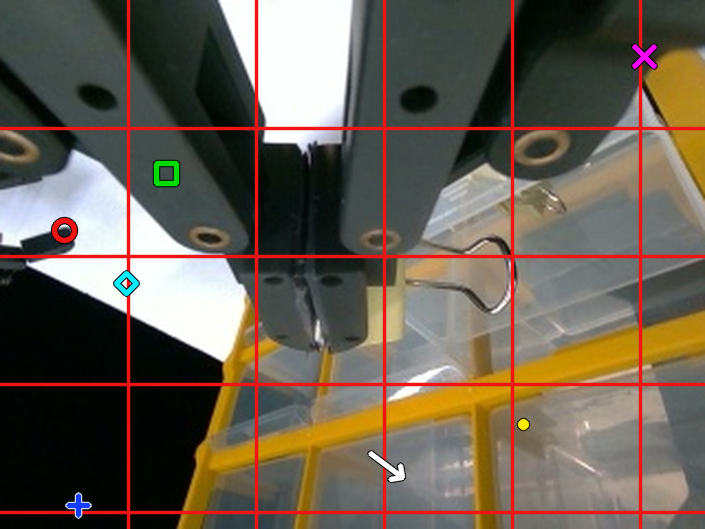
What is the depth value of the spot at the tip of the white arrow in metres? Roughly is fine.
about 0.25 meters
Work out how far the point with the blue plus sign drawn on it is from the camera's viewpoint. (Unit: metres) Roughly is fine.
about 0.86 meters
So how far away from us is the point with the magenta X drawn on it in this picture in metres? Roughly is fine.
about 0.05 meters
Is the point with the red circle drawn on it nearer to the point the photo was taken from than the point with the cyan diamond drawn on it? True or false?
true
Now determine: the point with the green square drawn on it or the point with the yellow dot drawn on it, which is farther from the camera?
the point with the yellow dot drawn on it
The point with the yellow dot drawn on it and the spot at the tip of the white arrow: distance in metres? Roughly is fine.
about 0.07 meters
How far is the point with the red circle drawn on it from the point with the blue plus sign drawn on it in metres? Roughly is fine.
about 0.67 meters
